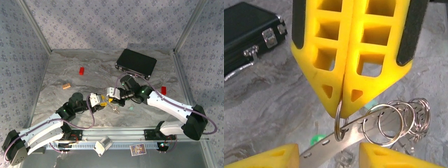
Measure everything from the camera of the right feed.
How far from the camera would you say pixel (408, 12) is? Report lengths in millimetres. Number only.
71
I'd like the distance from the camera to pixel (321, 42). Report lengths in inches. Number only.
3.2
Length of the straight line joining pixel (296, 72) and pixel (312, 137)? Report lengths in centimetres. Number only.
15.7
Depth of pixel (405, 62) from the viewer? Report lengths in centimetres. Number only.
7.6
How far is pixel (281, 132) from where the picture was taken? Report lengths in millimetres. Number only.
309
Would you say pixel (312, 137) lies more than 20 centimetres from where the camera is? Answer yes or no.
yes
